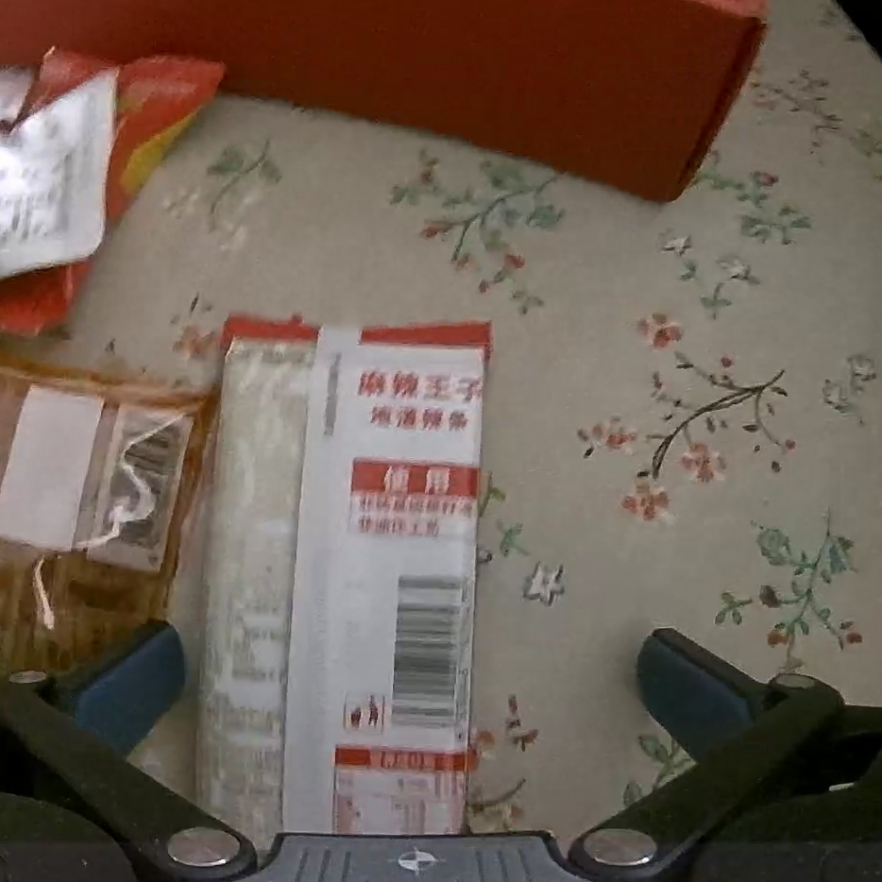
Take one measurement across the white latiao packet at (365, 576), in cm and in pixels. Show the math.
Actual size ≈ 3.8 cm
Opposite edges: (296, 573), (474, 582)
Size in the image = sqrt((474 - 296)^2 + (582 - 573)^2) = 178 px
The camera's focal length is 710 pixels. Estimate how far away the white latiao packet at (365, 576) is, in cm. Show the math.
Depth = focal length * actual size / size in the image = 710 * 3.8 / 178 = 15.2 cm
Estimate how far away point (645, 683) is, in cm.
13.1
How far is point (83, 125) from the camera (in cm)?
15.4
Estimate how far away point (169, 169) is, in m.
0.18
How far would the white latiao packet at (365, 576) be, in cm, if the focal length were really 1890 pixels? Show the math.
Depth = focal length * actual size / size in the image = 1890 * 3.8 / 178 = 40.3 cm
